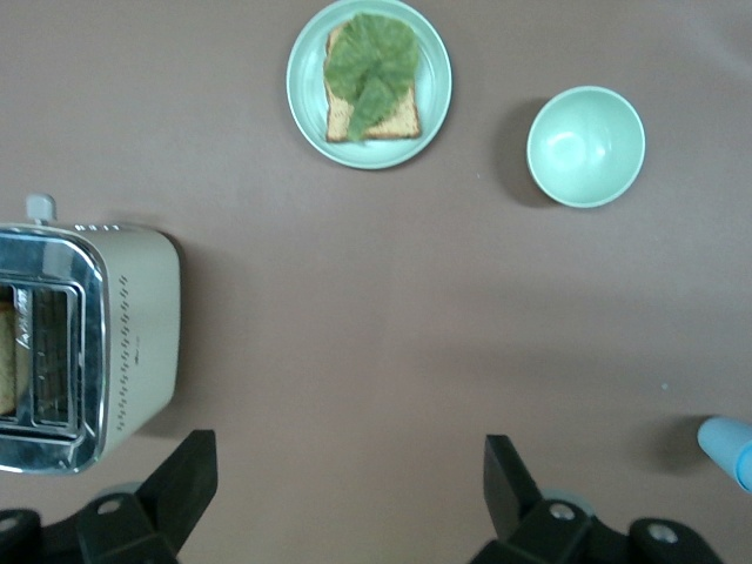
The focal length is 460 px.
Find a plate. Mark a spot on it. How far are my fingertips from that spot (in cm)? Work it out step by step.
Where the fingertips would meet: at (351, 459), depth ≈ 16.4 cm
Plate: at (307, 96), depth ≈ 56.2 cm
Forward = object depth − fingertip depth = 56.2 − 16.4 = 39.8 cm
Right of the fingertips ≈ -7.9 cm
Down from the fingertips ≈ -29.8 cm
Total distance = √(forward² + right² + down²) = √(39.8² + (-7.9)² + (-29.8)²) = 50.3 cm
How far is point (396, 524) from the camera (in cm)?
65.1
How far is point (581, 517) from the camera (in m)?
0.102
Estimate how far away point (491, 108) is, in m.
0.569
